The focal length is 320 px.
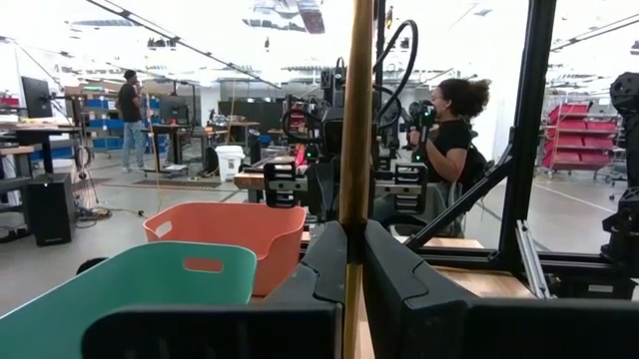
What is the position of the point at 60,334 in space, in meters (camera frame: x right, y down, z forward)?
(-0.277, 0.162, 0.339)

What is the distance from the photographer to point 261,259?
20.65 inches

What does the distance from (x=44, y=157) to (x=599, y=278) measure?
477.3 centimetres

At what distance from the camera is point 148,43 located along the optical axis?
5.063m

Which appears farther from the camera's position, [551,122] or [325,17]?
[551,122]

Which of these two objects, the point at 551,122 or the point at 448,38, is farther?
the point at 551,122

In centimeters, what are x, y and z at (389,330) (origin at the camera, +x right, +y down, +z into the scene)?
(1.4, 3.0, 6.6)

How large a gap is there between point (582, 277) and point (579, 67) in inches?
217.24

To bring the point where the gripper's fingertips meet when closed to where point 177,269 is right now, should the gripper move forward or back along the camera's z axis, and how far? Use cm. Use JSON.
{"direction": "forward", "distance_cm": 36.7}

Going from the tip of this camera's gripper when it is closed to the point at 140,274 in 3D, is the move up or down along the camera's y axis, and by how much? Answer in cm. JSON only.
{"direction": "down", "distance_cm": 11.2}

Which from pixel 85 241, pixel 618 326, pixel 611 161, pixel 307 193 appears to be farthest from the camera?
pixel 611 161

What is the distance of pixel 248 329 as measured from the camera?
35mm

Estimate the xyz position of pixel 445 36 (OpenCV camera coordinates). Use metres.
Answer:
(1.767, -2.075, 4.568)

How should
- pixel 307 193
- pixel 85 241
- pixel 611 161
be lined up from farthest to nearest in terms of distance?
pixel 611 161 → pixel 85 241 → pixel 307 193

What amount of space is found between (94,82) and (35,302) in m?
6.038

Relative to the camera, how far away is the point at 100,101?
16.783ft

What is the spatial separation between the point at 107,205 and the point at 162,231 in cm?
400.7

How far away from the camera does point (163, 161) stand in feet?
18.366

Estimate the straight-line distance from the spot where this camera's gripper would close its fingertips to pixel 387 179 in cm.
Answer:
26.1

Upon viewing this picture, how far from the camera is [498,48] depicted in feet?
13.667

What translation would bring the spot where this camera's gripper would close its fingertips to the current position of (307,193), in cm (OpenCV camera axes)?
(-2.7, -0.5, 25.9)

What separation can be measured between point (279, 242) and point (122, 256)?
0.728ft

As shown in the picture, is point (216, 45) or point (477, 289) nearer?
point (477, 289)

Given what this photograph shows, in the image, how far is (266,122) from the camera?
5361 millimetres

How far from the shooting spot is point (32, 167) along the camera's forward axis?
3441 mm

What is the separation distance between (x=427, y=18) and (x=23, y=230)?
17.391 feet

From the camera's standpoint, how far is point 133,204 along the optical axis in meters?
3.944
